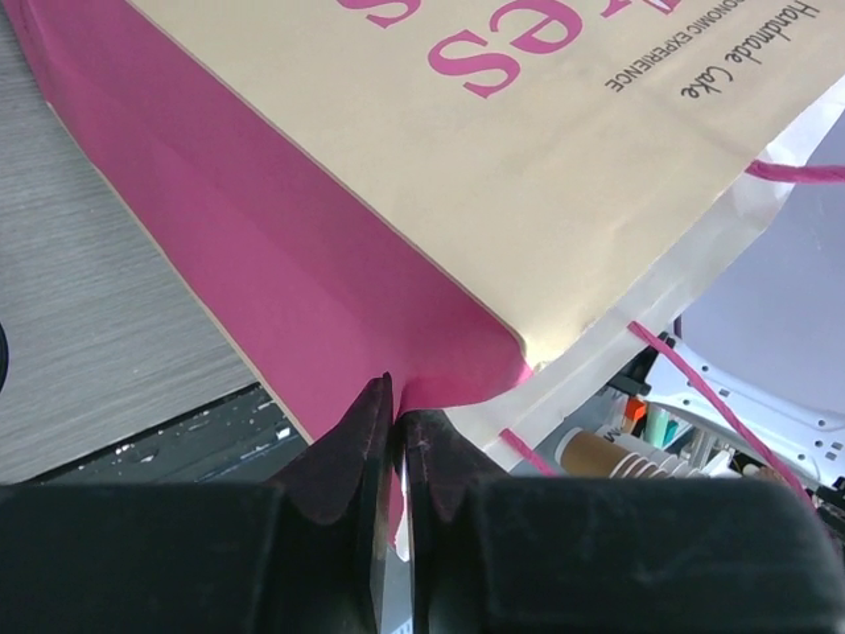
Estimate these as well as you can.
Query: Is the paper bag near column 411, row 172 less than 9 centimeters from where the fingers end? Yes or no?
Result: yes
